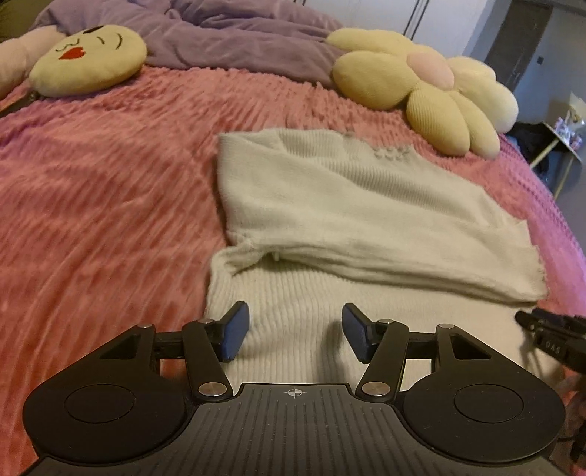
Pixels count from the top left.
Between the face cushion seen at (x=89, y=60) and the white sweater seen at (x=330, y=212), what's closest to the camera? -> the white sweater
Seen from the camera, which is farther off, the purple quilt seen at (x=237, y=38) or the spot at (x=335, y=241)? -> the purple quilt seen at (x=237, y=38)
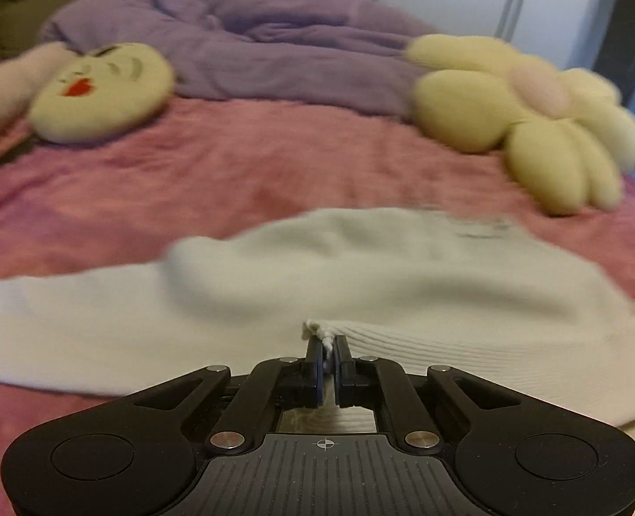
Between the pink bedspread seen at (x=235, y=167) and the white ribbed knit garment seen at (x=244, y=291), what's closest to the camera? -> the white ribbed knit garment
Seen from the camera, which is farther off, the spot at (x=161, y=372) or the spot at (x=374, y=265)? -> the spot at (x=374, y=265)
